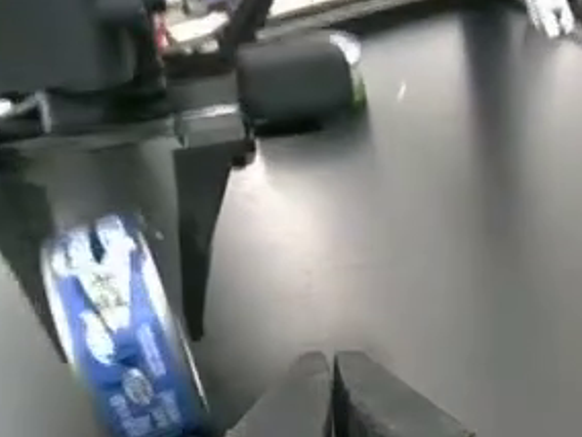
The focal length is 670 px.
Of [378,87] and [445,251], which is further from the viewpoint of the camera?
[378,87]

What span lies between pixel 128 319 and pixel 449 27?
0.43 m

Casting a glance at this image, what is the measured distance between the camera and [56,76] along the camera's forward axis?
0.18m

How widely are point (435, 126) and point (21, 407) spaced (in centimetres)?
28.3

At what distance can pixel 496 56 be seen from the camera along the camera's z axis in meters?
0.48

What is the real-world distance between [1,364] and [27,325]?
26mm

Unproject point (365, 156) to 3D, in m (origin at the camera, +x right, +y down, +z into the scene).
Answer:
(0.044, -0.036, 0.402)

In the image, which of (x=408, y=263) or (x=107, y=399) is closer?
(x=107, y=399)

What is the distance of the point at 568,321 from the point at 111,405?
6.86 inches

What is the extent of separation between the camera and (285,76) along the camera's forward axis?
0.744 feet

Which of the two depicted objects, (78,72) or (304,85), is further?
(304,85)

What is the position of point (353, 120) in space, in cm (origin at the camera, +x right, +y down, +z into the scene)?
(4.1, -6.4, 44.5)

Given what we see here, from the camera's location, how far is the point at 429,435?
73mm

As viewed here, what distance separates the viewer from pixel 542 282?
0.918 feet

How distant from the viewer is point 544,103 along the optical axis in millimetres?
410

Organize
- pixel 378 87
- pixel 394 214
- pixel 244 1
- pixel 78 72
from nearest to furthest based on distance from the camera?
pixel 78 72, pixel 394 214, pixel 378 87, pixel 244 1

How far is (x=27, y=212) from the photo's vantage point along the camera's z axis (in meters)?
0.24

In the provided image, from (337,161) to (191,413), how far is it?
0.22 m

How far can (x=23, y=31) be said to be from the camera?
17.5cm

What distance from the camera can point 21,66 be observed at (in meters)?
0.18

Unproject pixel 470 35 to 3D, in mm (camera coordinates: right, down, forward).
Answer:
(138, -140, 527)

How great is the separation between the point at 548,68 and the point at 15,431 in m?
0.39

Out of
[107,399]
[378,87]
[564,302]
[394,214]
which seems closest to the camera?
[107,399]
